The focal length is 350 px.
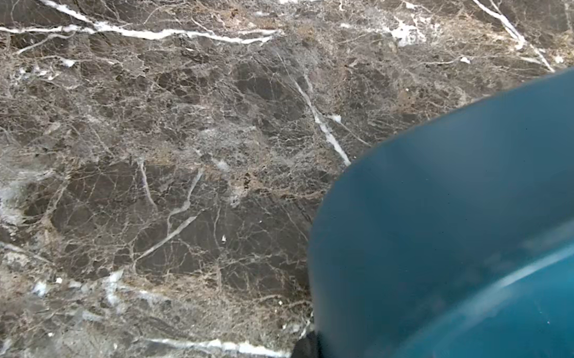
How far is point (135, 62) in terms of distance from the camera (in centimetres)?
29.9

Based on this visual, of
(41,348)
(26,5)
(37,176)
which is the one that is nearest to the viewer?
(41,348)

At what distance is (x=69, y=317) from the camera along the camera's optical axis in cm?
24.2

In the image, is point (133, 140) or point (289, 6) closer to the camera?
point (133, 140)

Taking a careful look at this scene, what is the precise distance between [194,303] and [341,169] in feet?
0.439

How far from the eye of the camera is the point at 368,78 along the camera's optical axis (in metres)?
0.302

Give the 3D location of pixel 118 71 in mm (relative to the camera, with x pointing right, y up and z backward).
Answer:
(-134, 83, -297)

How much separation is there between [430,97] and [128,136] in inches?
9.77

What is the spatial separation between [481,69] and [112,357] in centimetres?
35.4

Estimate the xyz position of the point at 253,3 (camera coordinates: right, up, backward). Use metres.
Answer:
(-0.029, 0.153, -0.323)

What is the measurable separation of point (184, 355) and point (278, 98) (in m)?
0.183

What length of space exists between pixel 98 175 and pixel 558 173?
0.278 metres

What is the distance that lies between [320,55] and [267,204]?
13.5 cm

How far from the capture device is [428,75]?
305 millimetres

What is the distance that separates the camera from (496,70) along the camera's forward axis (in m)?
0.310

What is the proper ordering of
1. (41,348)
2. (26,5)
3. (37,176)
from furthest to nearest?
(26,5) → (37,176) → (41,348)

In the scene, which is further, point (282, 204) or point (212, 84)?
point (212, 84)

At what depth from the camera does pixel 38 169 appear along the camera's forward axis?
0.270 meters

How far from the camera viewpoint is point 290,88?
296 mm

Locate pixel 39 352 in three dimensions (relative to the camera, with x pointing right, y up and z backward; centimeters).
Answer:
(-14.5, -9.5, -23.6)

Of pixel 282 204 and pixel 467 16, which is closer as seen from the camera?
pixel 282 204

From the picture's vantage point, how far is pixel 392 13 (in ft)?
1.068

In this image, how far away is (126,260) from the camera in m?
0.253
